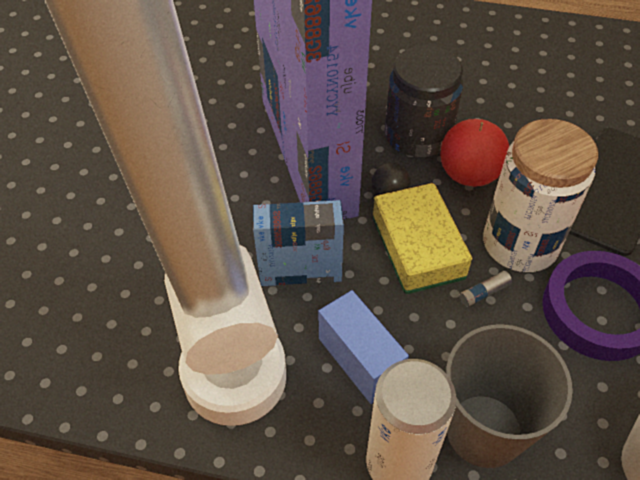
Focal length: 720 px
[request] Camera-wise, the surface at (x=443, y=30) or the surface at (x=346, y=373), which is closer?
[reply] The surface at (x=346, y=373)
[request] How far is the battery at (x=485, y=288) from where the picture was taken?
[reply] 661 mm
[request] The ball at (x=390, y=179) and the battery at (x=485, y=288): distance?
[reply] 142 mm
[request] From the camera, how far is the surface at (x=535, y=109)?
[reply] 821 mm
[request] What's the depth of the jar at (x=422, y=100) in this frame?
[reply] 712 mm
